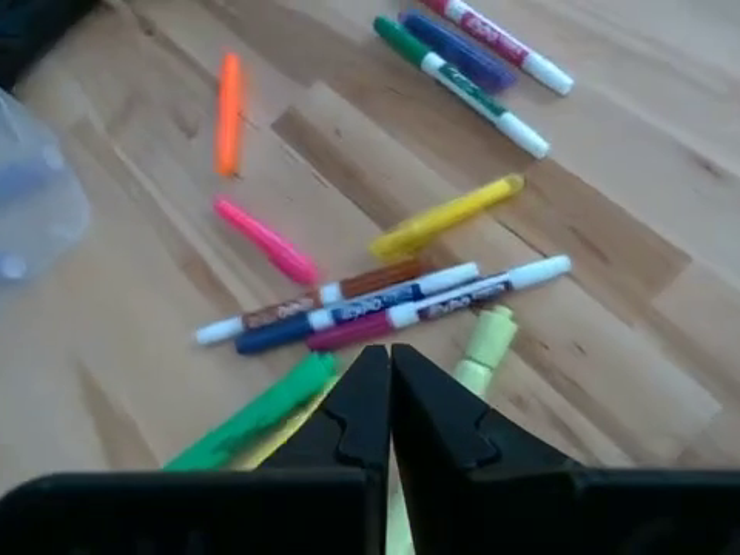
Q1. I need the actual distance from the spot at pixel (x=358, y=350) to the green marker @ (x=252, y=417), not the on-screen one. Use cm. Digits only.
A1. 6.5

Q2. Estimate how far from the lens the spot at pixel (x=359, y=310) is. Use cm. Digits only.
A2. 26.0

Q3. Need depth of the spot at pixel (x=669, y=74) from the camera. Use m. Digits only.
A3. 0.261

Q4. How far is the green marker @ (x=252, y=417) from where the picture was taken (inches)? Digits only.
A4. 10.0

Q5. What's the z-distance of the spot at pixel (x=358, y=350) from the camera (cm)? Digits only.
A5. 26.4

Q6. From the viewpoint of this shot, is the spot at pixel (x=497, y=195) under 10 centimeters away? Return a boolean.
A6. false

